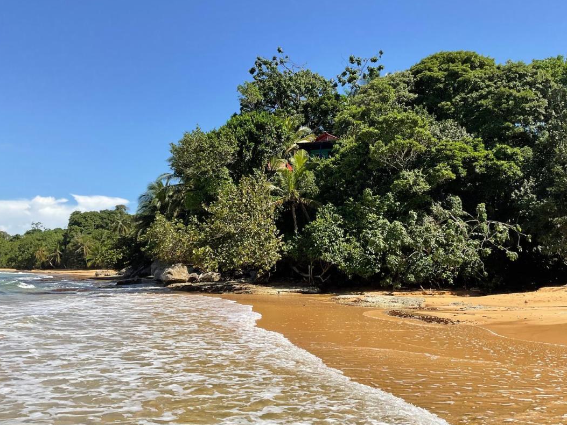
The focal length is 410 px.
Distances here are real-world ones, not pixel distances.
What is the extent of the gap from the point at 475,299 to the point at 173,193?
1060 inches

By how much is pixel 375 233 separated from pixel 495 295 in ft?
17.5

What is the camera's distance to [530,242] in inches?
736

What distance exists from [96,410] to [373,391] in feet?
9.67

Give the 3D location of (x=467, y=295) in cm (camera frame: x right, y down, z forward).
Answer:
(790, 355, 1737)

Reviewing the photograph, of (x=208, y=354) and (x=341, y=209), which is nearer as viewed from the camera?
(x=208, y=354)

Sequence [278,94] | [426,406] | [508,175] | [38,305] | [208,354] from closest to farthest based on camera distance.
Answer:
[426,406]
[208,354]
[38,305]
[508,175]
[278,94]

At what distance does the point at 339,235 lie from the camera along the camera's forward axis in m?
19.2

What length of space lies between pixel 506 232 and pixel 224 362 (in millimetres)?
14975

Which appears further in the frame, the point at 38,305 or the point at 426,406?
the point at 38,305

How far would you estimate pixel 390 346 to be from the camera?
710 centimetres

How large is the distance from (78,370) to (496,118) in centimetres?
2199

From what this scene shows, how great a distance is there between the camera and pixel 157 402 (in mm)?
4396

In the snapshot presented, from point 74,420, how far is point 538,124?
75.5ft

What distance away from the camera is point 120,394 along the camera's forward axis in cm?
469

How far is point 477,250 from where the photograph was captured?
17.5 meters

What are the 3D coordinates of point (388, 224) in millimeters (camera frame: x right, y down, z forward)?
(4717, 538, 18171)

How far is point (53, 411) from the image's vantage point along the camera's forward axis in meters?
4.20

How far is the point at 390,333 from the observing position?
27.5ft

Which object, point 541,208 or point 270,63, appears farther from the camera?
point 270,63

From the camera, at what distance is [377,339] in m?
7.80

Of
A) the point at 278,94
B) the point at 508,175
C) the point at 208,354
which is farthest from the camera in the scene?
the point at 278,94

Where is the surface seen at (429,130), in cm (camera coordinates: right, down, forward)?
(721, -406, 1984)
